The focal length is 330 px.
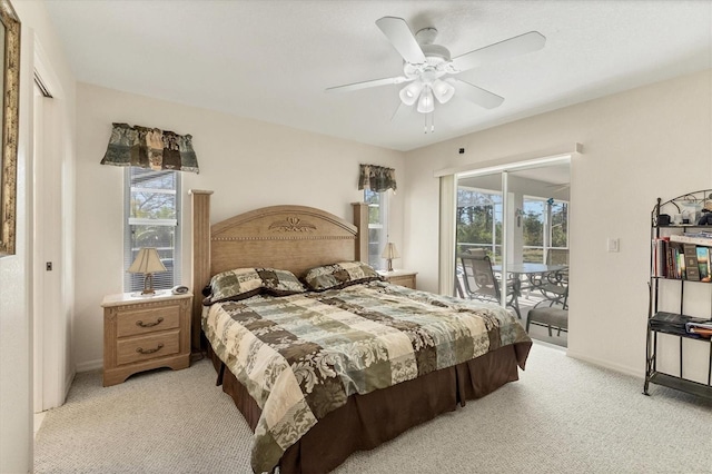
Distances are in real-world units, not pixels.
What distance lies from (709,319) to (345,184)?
148 inches

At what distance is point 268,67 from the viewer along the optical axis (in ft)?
8.63

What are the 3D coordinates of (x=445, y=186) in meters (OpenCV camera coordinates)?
(1.26, -0.71, 4.69)

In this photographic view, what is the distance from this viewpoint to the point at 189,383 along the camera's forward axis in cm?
277

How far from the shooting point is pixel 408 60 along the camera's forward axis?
1.99m

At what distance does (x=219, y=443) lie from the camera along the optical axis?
2.02 metres

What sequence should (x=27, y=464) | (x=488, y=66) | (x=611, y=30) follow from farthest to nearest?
(x=488, y=66) → (x=611, y=30) → (x=27, y=464)

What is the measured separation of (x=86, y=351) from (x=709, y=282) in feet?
16.5

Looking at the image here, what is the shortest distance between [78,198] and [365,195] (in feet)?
10.7

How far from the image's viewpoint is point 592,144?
3.23 metres

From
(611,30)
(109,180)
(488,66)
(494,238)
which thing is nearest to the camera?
(611,30)

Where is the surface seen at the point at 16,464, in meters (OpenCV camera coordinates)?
(-1.50, 1.01, 1.48)

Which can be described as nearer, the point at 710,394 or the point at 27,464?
the point at 27,464

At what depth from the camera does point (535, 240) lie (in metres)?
3.88

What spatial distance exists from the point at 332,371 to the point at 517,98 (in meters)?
2.99

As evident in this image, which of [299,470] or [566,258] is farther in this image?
[566,258]

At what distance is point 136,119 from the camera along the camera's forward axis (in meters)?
3.20

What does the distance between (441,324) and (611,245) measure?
1.95 m

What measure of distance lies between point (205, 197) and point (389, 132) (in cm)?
237

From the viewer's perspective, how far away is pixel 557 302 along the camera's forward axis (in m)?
3.67

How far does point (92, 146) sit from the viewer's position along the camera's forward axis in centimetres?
302

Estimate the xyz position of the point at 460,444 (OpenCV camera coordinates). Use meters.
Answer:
(0.63, 1.26, 2.03)

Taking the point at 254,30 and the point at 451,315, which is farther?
the point at 451,315
